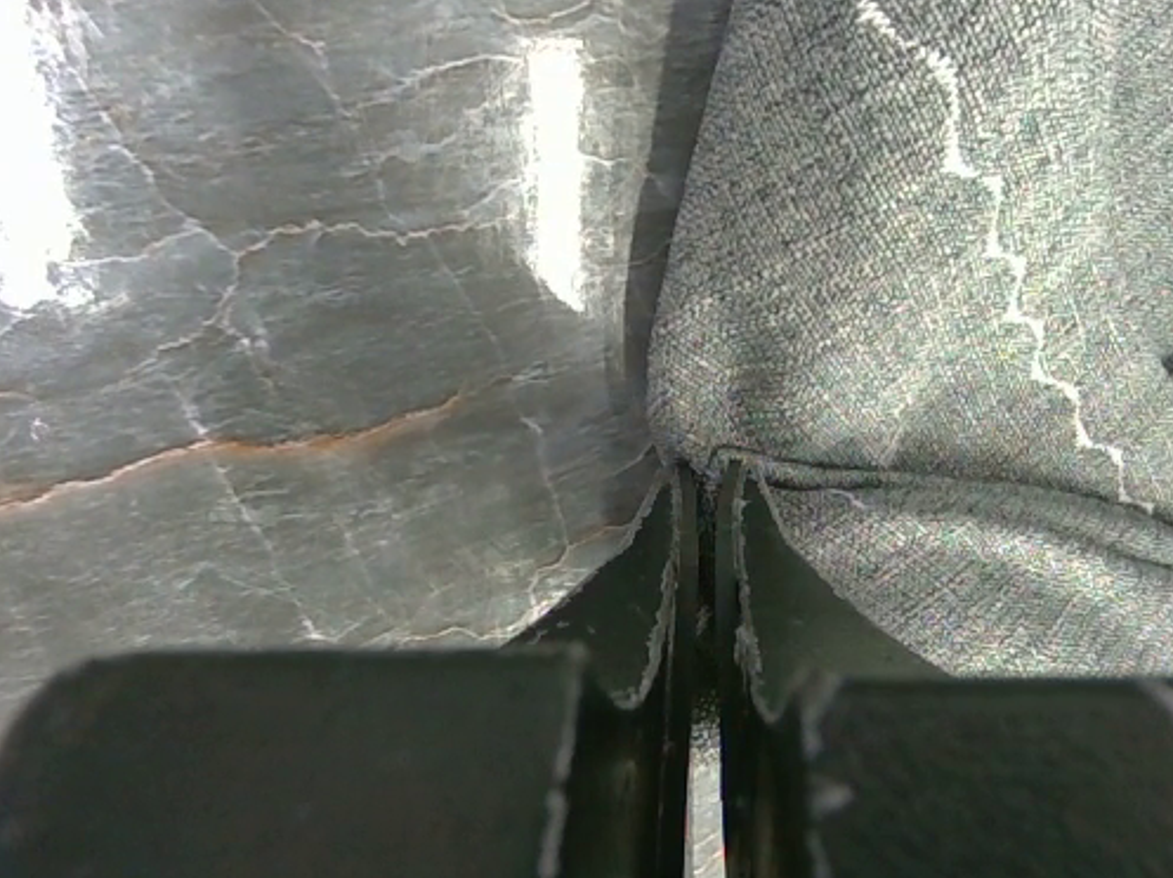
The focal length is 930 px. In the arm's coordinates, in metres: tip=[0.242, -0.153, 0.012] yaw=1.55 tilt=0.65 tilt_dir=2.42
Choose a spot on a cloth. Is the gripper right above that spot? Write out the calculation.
Cloth: pixel (1063, 293)
Going straight down, the gripper lands at: (697, 476)
Gap right in the image ≈ 0.063 m
Gap up in the image ≈ 0.026 m
Image right, in the arm's axes = (cos(yaw), sin(yaw)) = (cos(1.55), sin(1.55)) = (0.021, 1.000)
Image up, in the arm's axes = (-sin(yaw), cos(yaw)) = (-1.000, 0.021)
Move = gap right × image right + gap up × image up = 0.063 × (0.021, 1.000) + 0.026 × (-1.000, 0.021) = (-0.025, 0.064) m
New position = tip + move = (0.242, -0.153) + (-0.025, 0.064) = (0.217, -0.089) m
Length of the move = √((-0.025)² + 0.064²) = 0.069 m
Lined up (within 0.02 m)? 0.069 ≥ 0.02, so no
